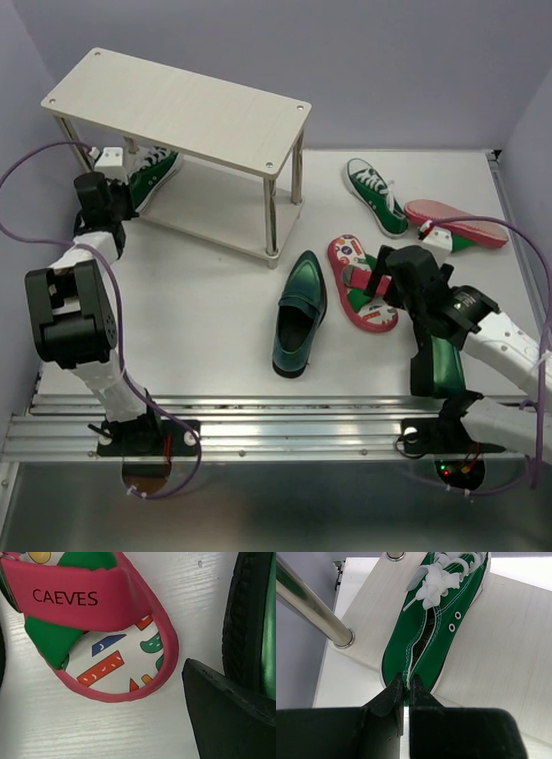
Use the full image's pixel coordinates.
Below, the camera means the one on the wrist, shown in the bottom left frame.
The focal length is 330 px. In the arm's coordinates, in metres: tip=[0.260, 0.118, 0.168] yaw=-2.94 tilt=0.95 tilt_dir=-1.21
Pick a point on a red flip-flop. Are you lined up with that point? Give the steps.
Red flip-flop: at (74, 584)
Going straight down, the gripper lands at: (124, 659)
Gap right in the picture: about -0.023 m
Gap up in the picture: about 0.050 m
Picture right, in the arm's axes = (cos(yaw), sin(yaw)) = (cos(-2.94), sin(-2.94)) = (-0.980, -0.200)
Picture up, in the arm's axes = (-sin(yaw), cos(yaw)) = (0.200, -0.980)
Move = gap right * picture right + gap up * picture up = -0.023 * (-0.980, -0.200) + 0.050 * (0.200, -0.980) = (0.033, -0.044) m
Goal = tip + move = (0.260, 0.118) + (0.033, -0.044) = (0.293, 0.074) m
Distance to move = sqrt(0.033^2 + (-0.044)^2) = 0.055 m
Lined up (within 0.02 m)? 0.055 >= 0.02, so no
